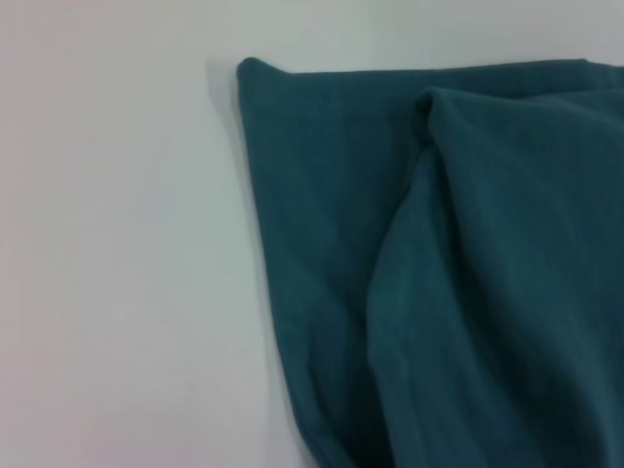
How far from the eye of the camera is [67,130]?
224mm

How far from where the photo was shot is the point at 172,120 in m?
0.234

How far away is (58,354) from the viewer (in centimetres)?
19.4

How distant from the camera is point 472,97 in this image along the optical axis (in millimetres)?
233

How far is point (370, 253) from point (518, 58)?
0.134m

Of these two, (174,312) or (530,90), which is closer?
(174,312)

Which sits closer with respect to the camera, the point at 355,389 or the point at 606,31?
the point at 355,389

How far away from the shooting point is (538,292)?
0.208m

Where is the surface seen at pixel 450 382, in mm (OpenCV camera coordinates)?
(50, 50, 205)

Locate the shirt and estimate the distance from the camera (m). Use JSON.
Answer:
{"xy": [458, 283], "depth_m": 0.212}

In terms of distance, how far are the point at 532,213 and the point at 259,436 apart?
126 mm

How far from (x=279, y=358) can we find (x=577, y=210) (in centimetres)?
12.5

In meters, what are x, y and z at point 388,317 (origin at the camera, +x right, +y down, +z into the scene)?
(0.028, 0.027, 0.203)

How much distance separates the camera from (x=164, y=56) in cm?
24.5

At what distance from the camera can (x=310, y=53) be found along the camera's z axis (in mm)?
260

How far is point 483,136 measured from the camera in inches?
8.81

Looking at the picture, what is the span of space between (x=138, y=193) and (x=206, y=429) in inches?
3.46

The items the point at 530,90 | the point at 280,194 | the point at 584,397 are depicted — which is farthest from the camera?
the point at 530,90
